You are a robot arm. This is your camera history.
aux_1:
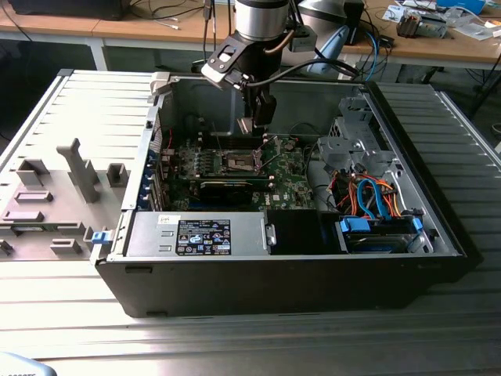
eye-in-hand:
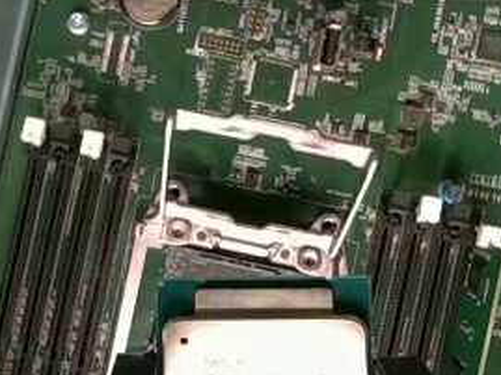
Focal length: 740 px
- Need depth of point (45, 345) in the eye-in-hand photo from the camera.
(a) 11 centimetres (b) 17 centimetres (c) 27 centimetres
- (c) 27 centimetres
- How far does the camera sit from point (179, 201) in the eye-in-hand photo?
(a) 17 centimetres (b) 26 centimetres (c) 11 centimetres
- (b) 26 centimetres
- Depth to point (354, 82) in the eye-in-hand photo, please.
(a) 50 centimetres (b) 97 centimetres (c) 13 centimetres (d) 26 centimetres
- (d) 26 centimetres
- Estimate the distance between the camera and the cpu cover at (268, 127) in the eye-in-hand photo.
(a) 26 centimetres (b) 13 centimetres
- (a) 26 centimetres
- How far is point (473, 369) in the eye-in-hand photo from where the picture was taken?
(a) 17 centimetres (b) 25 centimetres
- (b) 25 centimetres
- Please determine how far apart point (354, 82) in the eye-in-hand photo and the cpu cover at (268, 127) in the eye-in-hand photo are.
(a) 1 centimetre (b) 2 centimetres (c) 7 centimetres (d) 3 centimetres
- (d) 3 centimetres
